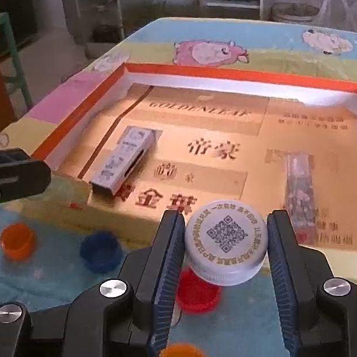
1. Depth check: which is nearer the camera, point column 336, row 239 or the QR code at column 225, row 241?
the QR code at column 225, row 241
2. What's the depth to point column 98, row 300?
Point column 98, row 300 sits about 76 mm away.
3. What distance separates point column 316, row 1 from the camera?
It's roughly 1796 mm from the lens.
